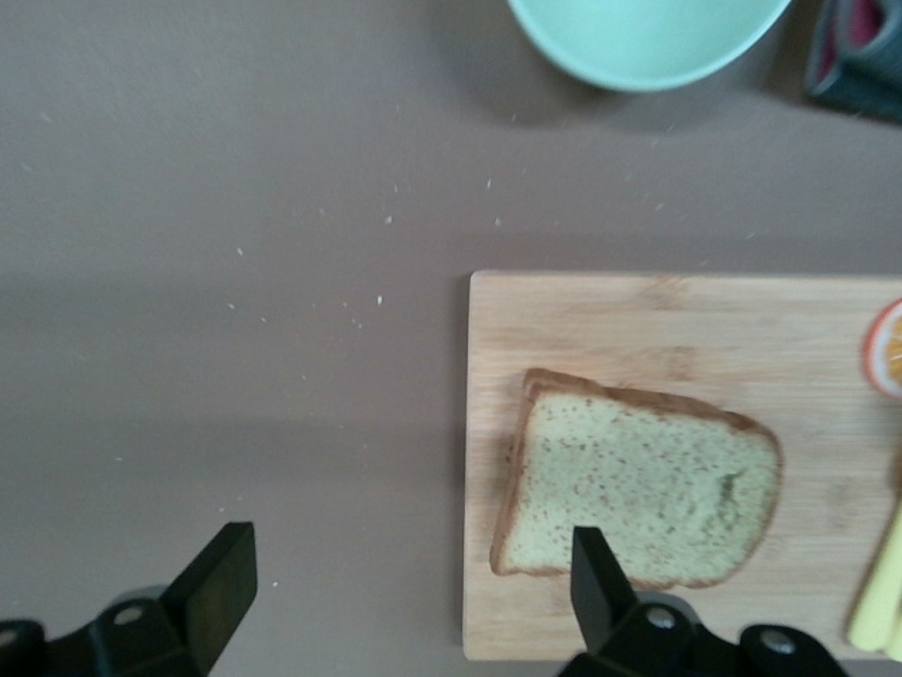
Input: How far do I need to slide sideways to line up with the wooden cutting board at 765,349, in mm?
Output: right 173
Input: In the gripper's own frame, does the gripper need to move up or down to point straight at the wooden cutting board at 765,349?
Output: up
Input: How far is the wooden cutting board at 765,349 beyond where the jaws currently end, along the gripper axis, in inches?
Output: 4.7
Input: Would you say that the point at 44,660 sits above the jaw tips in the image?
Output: nope
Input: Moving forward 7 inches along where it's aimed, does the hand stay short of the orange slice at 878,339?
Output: nope
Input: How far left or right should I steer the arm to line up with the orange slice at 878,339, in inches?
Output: right 9.0
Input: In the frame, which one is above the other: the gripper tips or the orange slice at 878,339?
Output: the orange slice at 878,339
